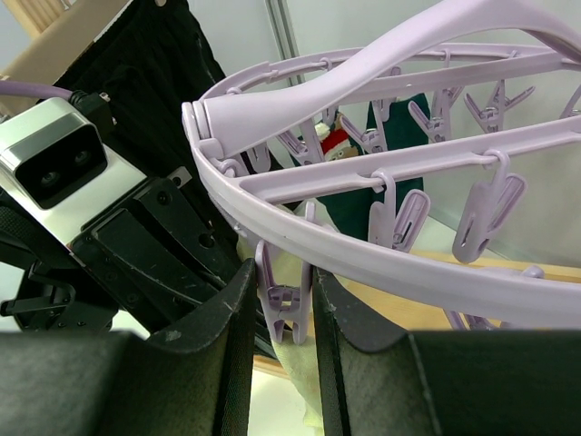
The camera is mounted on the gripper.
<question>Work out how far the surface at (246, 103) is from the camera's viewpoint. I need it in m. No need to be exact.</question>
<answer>0.18 meters or so.</answer>
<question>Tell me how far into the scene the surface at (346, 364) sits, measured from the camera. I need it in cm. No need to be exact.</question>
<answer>That's 6 centimeters.</answer>
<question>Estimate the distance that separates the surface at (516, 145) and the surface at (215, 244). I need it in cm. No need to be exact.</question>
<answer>~16 centimeters</answer>
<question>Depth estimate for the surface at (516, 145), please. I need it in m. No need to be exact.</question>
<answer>Estimated at 0.17 meters.</answer>
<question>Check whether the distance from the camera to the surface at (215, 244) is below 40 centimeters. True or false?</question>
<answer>true</answer>
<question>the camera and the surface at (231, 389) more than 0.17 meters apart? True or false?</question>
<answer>false</answer>
